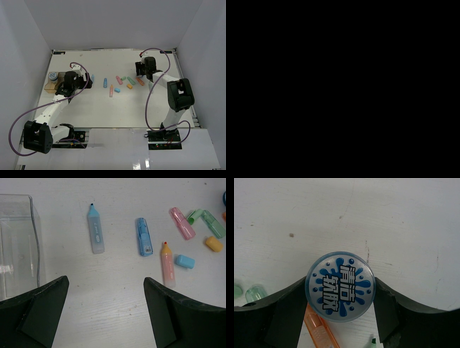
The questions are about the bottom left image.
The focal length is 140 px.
Question: Relative to the TCP, is the light blue highlighter at (95, 229) off to the right? Return a boolean.
Answer: false

Question: How far in the gripper's pointing direction does the yellow-orange cap at (214, 244) lie beyond the fingertips? A rough figure will do. Reply in plain English.
Answer: Roughly 17 centimetres.

Question: Please estimate how far the small blue cap at (185, 261) lies ahead of the gripper tips along its pointing axis. A rough figure will do. Reply in plain English.
Answer: That'd be 12 centimetres.

